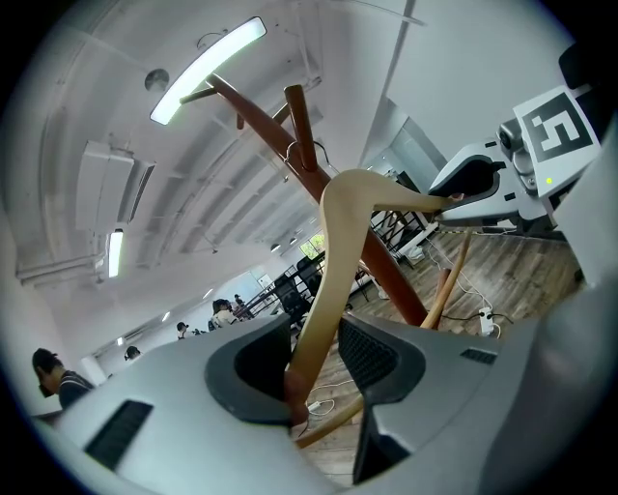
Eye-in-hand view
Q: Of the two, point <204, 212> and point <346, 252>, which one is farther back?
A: Point <204, 212>.
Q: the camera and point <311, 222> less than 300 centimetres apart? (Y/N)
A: N.
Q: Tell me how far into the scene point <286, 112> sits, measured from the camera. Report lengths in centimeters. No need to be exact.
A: Roughly 18 centimetres.
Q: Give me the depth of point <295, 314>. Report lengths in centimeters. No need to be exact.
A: Roughly 254 centimetres.
